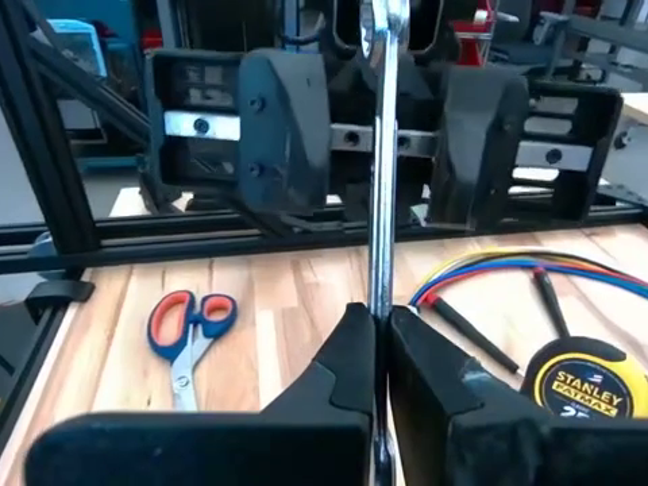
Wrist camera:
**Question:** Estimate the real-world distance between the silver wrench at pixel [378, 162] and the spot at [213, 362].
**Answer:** Around 326 mm.

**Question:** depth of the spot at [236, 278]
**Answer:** 478 mm from the camera.

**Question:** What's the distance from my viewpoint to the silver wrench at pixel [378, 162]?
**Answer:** I'd say 103 mm.

